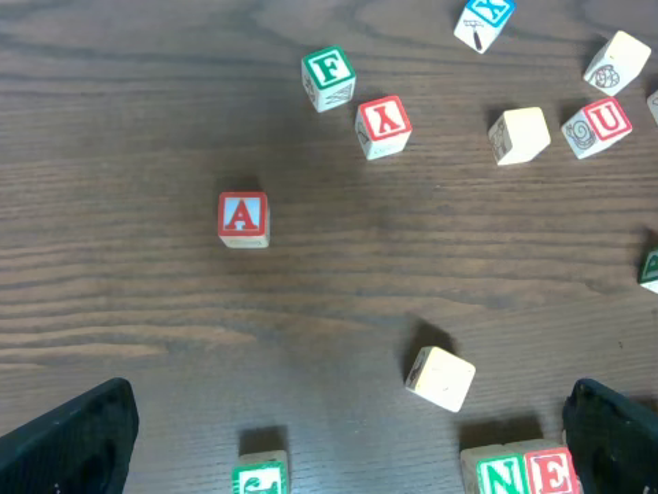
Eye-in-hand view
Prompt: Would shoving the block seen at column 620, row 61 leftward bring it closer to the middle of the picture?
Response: yes

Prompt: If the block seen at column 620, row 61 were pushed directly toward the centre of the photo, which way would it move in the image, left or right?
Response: left

